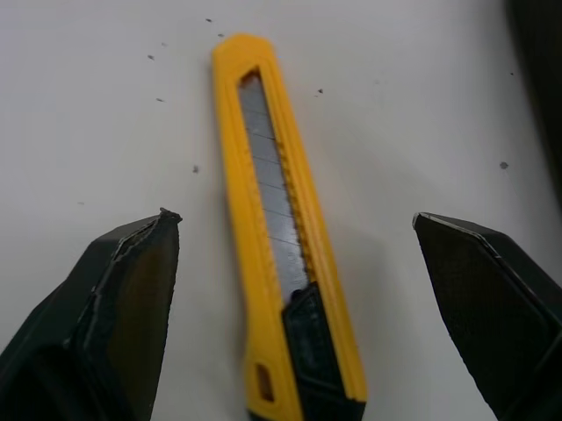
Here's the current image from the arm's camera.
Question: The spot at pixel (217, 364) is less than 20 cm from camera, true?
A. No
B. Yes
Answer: B

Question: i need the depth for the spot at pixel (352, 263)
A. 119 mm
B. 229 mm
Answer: A

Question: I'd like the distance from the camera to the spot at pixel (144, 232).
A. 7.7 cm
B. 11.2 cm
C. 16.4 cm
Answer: A

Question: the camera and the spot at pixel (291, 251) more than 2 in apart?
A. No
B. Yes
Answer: B

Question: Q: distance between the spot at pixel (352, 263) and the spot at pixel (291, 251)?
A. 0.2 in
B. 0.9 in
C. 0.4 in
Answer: B

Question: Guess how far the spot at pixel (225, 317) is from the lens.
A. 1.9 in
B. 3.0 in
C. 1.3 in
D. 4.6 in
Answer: D

